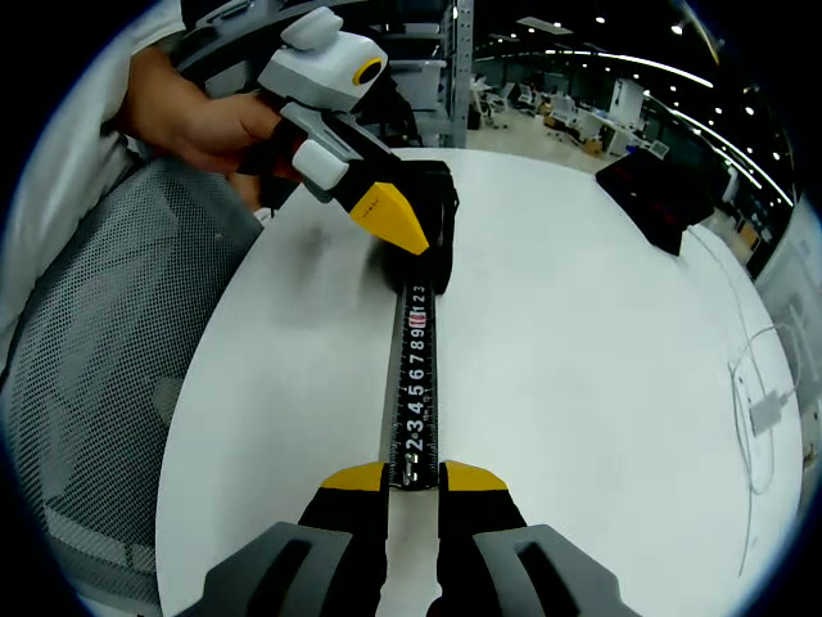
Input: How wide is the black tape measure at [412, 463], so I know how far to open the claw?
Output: 19 mm
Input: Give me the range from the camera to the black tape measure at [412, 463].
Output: 109 mm
